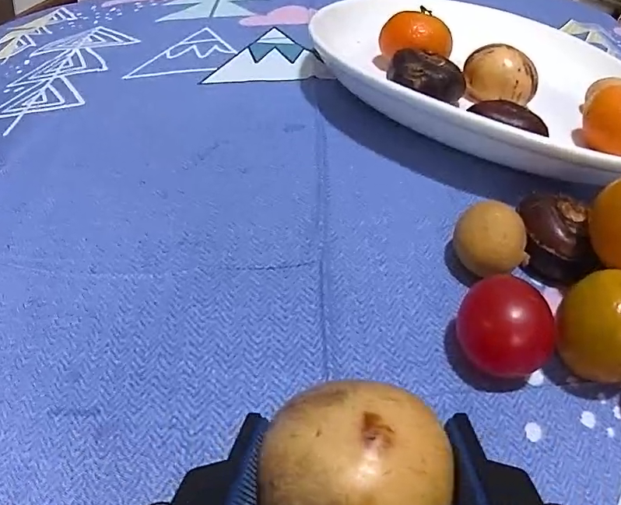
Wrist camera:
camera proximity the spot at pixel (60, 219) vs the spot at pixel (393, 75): The spot at pixel (60, 219)
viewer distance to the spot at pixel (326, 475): 8.5cm
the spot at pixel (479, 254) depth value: 15.7cm
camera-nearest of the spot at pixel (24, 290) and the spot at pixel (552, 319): The spot at pixel (552, 319)
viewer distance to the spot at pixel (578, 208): 17.3cm
